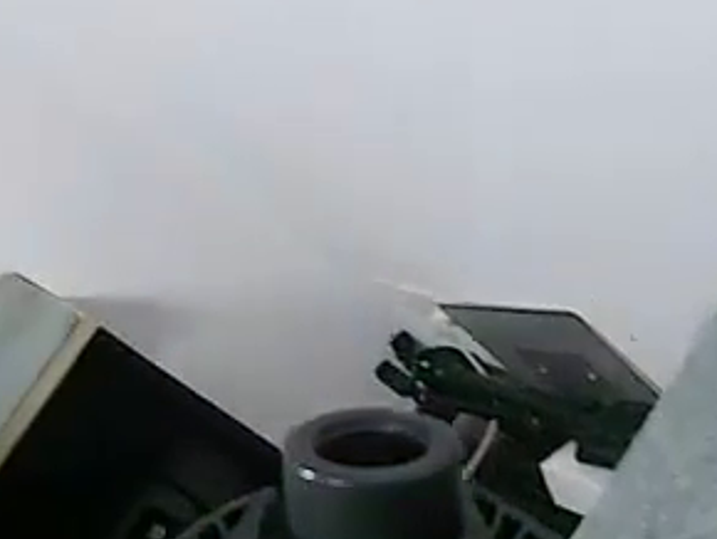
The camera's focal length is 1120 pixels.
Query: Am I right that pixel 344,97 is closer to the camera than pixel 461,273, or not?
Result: Yes.
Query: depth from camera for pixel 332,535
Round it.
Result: 12 cm.
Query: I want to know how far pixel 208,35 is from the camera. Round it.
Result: 91 cm.
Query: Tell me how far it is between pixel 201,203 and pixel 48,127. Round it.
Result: 19 cm.
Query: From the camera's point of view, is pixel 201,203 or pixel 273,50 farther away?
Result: Pixel 201,203.
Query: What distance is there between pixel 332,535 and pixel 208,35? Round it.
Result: 83 cm.
